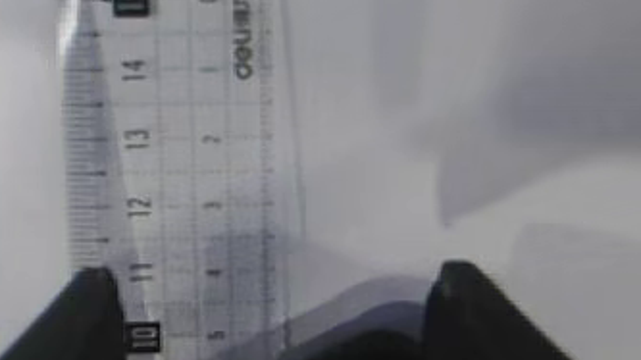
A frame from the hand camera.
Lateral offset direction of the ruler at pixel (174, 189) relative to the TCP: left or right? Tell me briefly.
Left!
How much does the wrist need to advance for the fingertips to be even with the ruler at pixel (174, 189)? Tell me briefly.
Roughly 2.4 cm.
